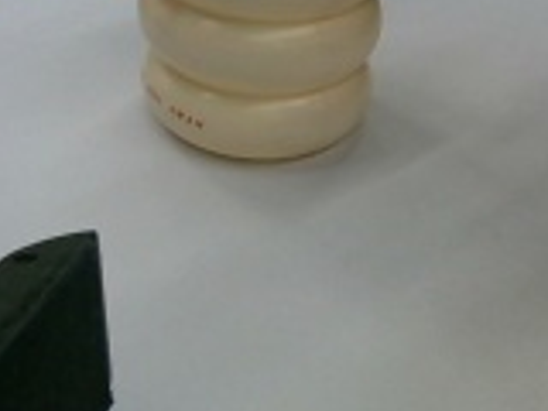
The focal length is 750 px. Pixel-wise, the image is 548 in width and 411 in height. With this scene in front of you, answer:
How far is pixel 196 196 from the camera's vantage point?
311 millimetres

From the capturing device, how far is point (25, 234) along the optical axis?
0.956 ft

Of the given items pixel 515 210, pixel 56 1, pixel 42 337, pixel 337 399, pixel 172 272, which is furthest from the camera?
pixel 56 1

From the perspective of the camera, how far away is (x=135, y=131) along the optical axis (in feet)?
1.13

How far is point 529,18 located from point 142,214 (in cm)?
28.5

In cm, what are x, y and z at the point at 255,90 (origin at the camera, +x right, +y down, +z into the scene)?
(-0.7, -4.6, 30.0)

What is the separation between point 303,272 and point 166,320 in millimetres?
54

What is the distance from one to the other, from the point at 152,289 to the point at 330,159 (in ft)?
0.35

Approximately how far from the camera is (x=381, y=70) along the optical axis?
15.63 inches

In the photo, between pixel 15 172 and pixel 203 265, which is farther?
pixel 15 172

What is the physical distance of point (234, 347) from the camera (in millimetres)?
253

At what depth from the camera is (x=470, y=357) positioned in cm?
25.2

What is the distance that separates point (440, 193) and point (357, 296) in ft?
0.24

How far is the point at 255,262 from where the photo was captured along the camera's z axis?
0.28 metres

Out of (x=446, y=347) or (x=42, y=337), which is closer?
(x=42, y=337)

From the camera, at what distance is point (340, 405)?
0.773 ft

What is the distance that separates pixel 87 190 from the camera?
0.31 m

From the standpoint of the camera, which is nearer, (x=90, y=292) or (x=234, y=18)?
(x=90, y=292)

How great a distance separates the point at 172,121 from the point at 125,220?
5.1 cm

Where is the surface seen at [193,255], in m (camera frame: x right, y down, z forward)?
(-0.030, 0.019, 0.286)

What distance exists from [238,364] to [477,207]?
130mm

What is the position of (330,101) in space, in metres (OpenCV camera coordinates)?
(0.024, -0.044, 0.313)

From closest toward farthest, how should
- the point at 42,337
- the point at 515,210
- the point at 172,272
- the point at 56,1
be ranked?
the point at 42,337, the point at 172,272, the point at 515,210, the point at 56,1
